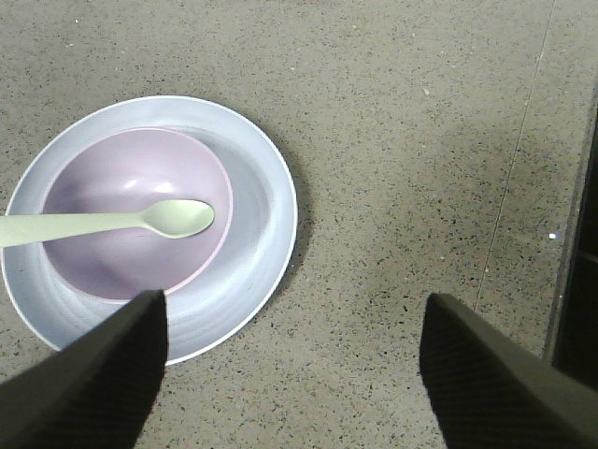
Measured from the fingertips, the bowl at pixel 137,167 is 29.1 cm away.
Ignoring sideways offset, the spoon is ahead of the fingertips along the gripper's axis by 23.2 cm.
The horizontal offset in the image from the tool tip to the spoon is 9.3 cm left.
